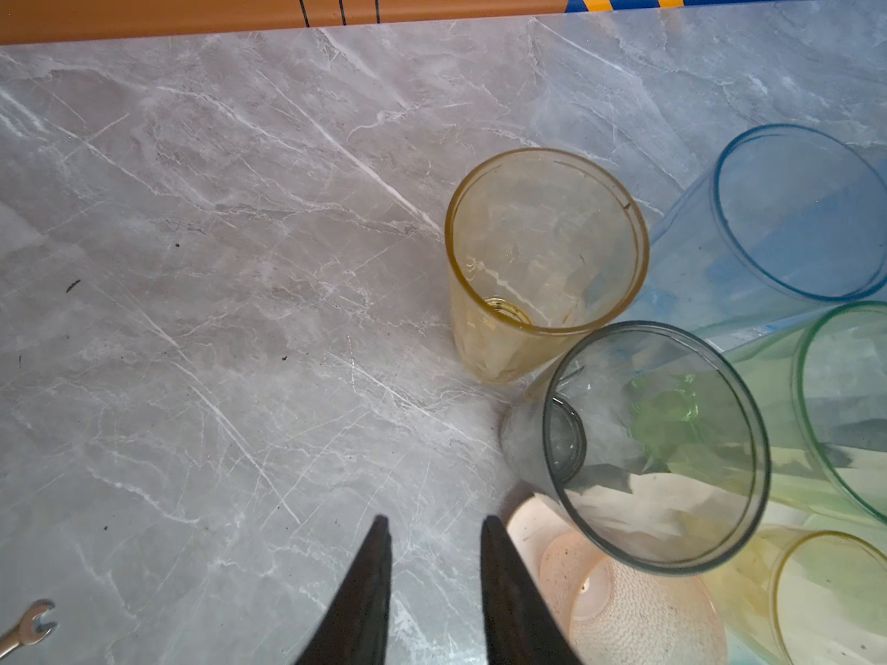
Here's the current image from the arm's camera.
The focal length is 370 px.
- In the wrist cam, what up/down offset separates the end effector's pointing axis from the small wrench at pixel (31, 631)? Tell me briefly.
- Should be 17.1 cm down.
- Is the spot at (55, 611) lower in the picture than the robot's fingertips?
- Yes.
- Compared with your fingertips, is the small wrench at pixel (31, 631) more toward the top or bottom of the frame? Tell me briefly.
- The small wrench at pixel (31, 631) is closer to the bottom edge than the fingertips.
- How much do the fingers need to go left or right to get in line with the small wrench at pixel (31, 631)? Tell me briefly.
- 24.7 cm left, roughly.
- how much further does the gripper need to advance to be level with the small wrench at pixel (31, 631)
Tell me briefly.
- Something like 6.7 cm.
